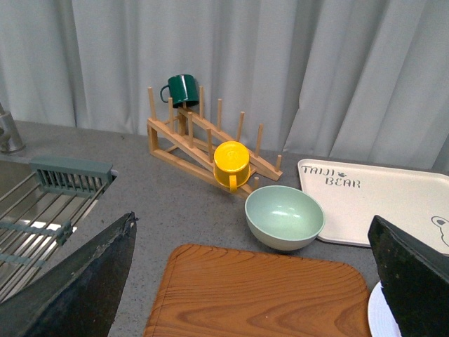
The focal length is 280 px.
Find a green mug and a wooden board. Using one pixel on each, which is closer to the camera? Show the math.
Green mug: at (182, 88), depth ≈ 69.3 cm
Wooden board: at (255, 294), depth ≈ 39.6 cm
Comparison: 39.6 < 69.3
Answer: wooden board
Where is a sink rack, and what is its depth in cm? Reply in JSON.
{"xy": [42, 210], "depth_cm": 62.8}
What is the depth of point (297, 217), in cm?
52.4
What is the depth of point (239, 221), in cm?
53.3
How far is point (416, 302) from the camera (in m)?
0.077
